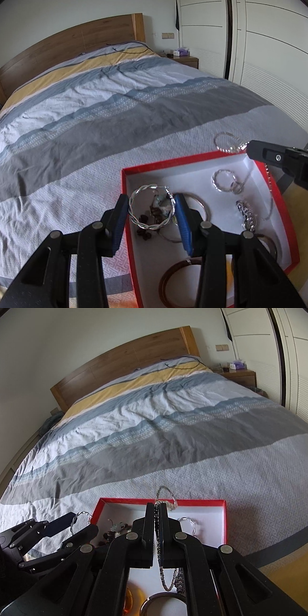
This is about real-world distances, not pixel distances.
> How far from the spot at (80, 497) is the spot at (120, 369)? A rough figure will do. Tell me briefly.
They're about 1548 millimeters apart.
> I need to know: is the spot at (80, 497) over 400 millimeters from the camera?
No.
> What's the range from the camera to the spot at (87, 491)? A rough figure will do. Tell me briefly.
Looks like 325 millimeters.
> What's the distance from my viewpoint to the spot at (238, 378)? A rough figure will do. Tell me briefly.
It's 1094 millimeters away.
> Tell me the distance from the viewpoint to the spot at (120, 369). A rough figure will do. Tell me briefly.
I'd estimate 1363 millimeters.
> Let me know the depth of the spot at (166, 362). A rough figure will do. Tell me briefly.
Somewhere near 1151 millimeters.
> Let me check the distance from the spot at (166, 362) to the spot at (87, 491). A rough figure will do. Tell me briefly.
Around 1339 millimeters.
